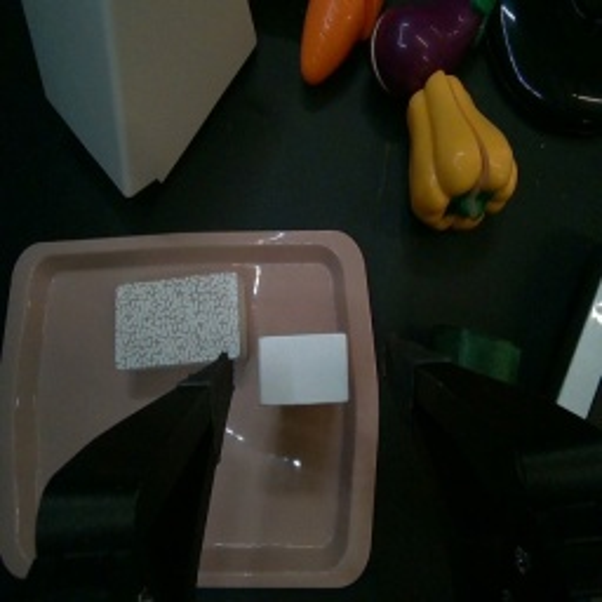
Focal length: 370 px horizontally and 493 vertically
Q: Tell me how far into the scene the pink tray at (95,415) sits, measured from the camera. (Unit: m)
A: Around 0.200m.
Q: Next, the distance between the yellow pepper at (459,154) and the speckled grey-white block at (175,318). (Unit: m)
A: Around 0.143m.
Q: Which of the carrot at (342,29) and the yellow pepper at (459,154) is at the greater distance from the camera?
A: The carrot.
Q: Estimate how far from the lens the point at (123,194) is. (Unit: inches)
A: Around 7.6in.
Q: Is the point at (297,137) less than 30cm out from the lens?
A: Yep.
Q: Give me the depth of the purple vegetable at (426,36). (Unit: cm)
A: Around 17.9cm.
